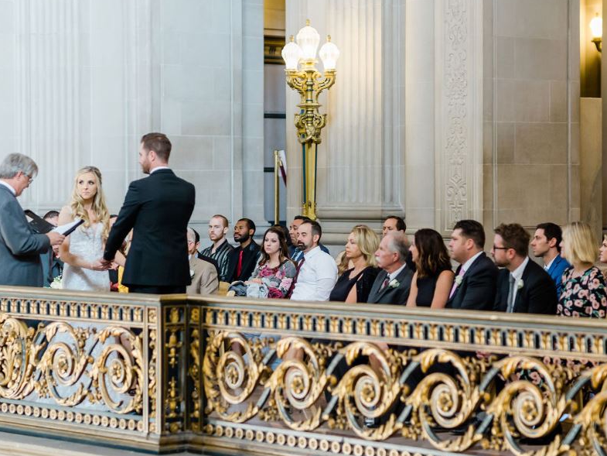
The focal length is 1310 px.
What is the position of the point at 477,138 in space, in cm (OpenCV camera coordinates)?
(183, -94, 1370)

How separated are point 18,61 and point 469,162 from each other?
312 inches

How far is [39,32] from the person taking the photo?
61.0 ft

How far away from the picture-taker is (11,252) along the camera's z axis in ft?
28.6

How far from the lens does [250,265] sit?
13384mm

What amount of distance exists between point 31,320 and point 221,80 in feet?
34.7

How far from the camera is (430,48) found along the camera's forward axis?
14.2 m

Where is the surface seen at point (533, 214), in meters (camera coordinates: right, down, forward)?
(2.48, -0.15, 14.00)

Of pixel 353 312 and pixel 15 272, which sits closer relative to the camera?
pixel 353 312

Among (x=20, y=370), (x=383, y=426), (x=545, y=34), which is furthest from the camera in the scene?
(x=545, y=34)

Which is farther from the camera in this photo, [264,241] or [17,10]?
[17,10]

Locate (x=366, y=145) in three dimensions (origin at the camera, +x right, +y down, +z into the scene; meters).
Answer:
(0.71, -0.94, 14.76)

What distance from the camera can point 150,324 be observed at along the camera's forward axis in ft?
23.9

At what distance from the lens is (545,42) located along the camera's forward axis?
552 inches

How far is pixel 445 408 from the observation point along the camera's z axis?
20.6ft

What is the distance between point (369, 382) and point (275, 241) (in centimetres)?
528

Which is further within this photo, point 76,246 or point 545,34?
point 545,34

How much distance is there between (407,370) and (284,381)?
0.83 meters

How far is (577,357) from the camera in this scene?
5.81 metres

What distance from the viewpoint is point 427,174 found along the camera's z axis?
1429cm

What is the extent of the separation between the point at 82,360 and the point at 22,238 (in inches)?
51.4

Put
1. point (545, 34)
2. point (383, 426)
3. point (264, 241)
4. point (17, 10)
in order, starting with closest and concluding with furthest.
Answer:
point (383, 426)
point (264, 241)
point (545, 34)
point (17, 10)

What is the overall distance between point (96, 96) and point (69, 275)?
30.6 feet
